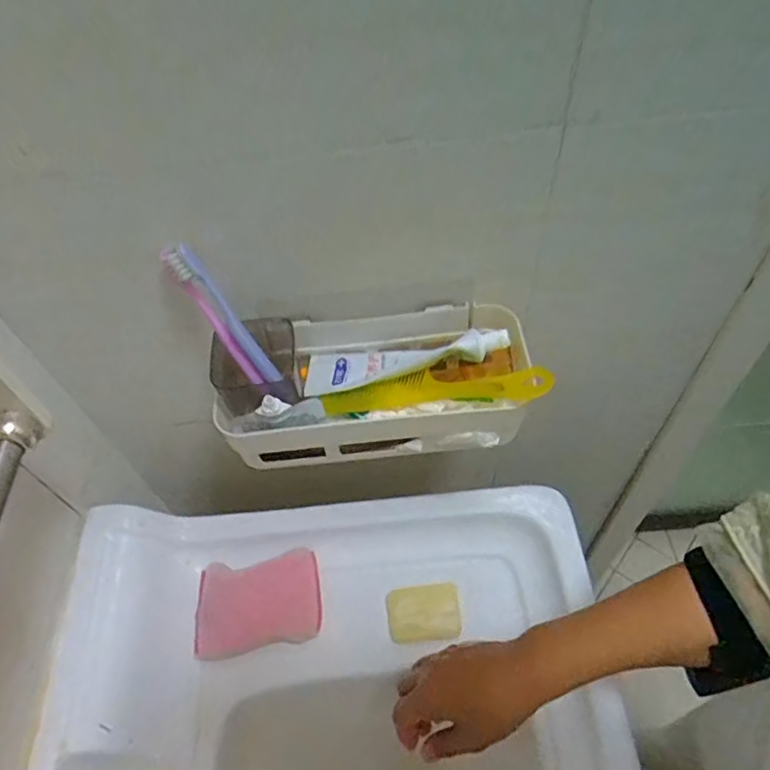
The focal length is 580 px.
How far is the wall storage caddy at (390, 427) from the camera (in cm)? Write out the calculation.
Edge pixels: (216, 388), (531, 364)
Actual size ≈ 26.6 cm
Apparent size = √((531 − 216)² + (388 − 364)²) = 316 px
Depth = focal length × actual size / apparent size = 580 × 26.6 / 316 = 48.8 cm
